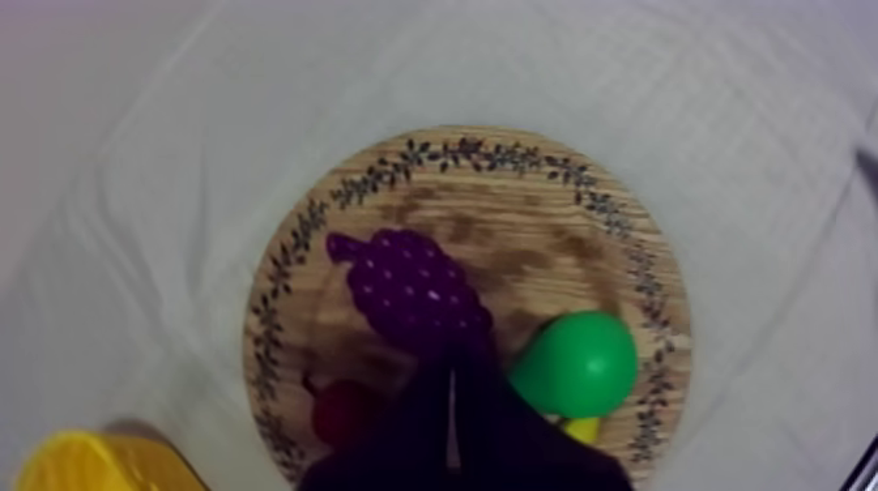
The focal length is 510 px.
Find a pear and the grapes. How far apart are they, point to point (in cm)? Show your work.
Pear: at (576, 362), depth ≈ 28.3 cm
Grapes: at (412, 287), depth ≈ 30.8 cm
Difference in the image plane ≈ 10.6 cm
Depth difference = 30.8 - 28.3 = 2.5 cm
Straight-line distance = √(difference in the image plane² + depth difference²) = √(10.6² + 2.5²) = 10.9 cm
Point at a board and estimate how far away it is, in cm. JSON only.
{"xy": [523, 183], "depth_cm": 35.1}
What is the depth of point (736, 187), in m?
0.34
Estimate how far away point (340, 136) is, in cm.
38.4
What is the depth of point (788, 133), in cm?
33.6
